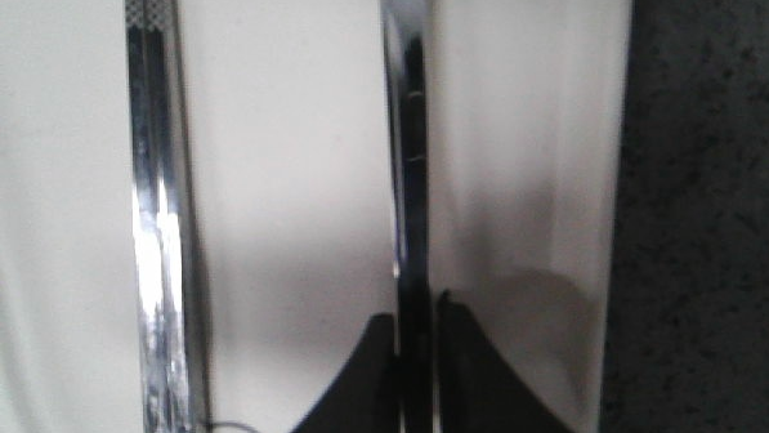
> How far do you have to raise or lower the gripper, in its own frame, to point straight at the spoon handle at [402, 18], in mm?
58 up
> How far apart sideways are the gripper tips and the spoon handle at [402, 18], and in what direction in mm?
4 to the left
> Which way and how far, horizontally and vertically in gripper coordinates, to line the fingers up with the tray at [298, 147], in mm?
25 to the left, 34 up
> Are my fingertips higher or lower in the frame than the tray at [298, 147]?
Lower
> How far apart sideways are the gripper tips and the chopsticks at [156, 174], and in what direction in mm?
54 to the left
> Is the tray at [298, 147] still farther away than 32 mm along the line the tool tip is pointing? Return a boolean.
False
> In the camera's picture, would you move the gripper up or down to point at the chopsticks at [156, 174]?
up
